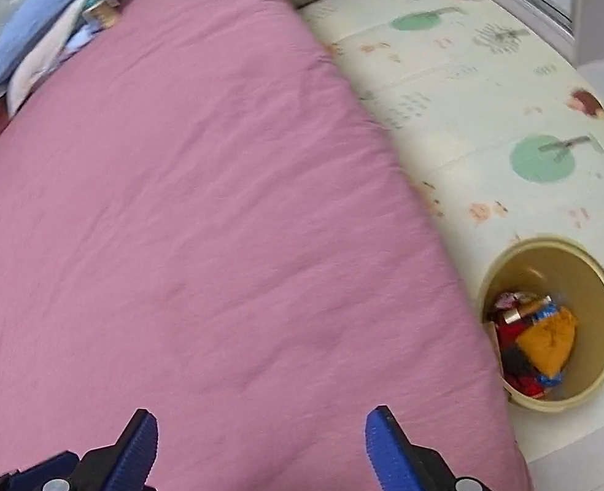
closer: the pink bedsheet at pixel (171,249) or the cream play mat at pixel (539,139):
The pink bedsheet
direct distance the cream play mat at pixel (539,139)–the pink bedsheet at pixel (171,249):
101.8 cm
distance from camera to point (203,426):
36.7 cm
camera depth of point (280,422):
34.1 cm
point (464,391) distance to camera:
30.2 cm
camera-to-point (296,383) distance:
35.5 cm
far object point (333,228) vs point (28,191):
Point (28,191)
